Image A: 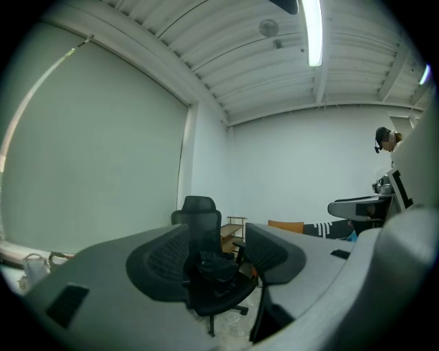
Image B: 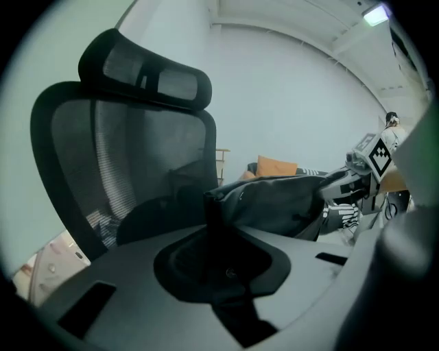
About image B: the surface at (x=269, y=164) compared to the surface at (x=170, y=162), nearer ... the surface at (x=170, y=162)
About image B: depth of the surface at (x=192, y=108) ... 0.33 metres
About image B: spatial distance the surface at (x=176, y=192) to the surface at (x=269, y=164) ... 1.20 metres
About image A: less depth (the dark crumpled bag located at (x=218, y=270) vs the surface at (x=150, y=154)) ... the dark crumpled bag located at (x=218, y=270)
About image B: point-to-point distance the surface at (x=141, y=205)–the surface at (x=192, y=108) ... 0.34 metres
